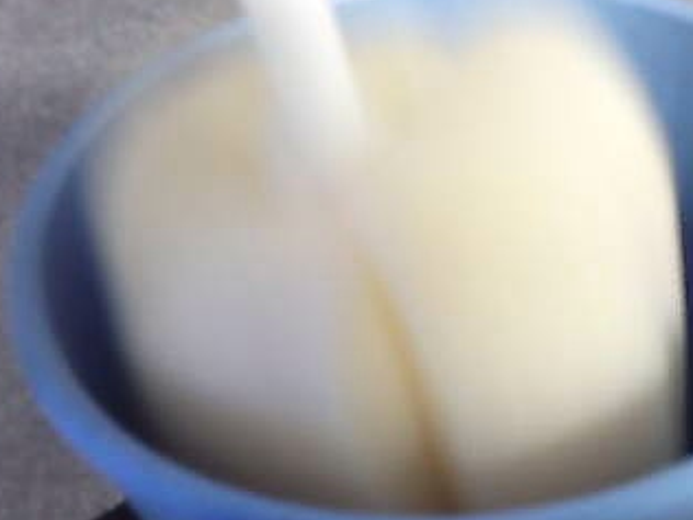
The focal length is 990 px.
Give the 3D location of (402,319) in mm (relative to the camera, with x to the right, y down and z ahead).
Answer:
(6, 6, 98)

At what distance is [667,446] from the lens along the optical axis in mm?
107

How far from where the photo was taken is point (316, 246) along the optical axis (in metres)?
0.101

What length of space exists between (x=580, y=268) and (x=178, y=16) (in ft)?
0.370

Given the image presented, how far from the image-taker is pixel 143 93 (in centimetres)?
10.2

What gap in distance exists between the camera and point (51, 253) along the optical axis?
3.41 inches

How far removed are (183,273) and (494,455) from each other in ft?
0.115

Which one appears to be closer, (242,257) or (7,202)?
(242,257)

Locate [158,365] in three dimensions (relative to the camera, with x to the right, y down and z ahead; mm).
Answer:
(-18, 10, 98)

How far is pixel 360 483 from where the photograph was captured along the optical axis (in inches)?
3.66

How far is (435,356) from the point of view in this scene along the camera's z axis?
0.316 ft

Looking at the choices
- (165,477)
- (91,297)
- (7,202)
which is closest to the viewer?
(165,477)

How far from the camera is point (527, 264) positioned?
99mm

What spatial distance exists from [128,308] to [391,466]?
2.9cm

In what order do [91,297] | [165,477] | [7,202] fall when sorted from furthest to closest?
[7,202]
[91,297]
[165,477]

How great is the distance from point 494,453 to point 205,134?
44 mm

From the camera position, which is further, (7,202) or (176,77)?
(7,202)

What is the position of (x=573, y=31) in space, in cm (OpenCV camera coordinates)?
(2.5, -2.6, 11.0)

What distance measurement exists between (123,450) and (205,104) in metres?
0.047

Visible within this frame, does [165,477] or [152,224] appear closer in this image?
[165,477]

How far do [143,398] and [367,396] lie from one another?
0.070ft

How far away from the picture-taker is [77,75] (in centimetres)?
18.0

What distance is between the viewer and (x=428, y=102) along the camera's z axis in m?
0.109
